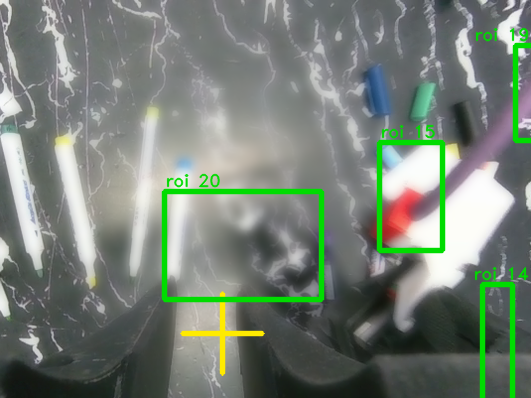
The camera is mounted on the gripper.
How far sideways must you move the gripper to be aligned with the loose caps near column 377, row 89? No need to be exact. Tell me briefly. Looks like 14 cm to the right.
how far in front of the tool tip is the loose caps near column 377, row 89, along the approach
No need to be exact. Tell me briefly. Approx. 22 cm.
